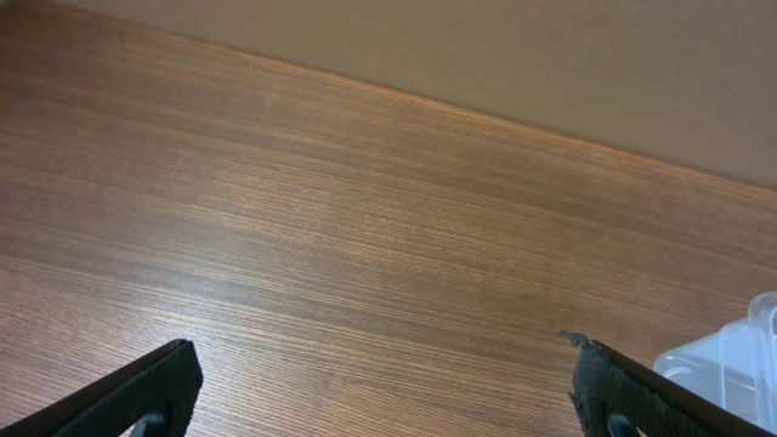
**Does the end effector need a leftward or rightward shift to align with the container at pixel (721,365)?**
right

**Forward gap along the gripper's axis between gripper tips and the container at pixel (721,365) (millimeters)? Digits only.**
129

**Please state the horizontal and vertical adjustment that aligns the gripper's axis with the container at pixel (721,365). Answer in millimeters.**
right: 233, down: 139

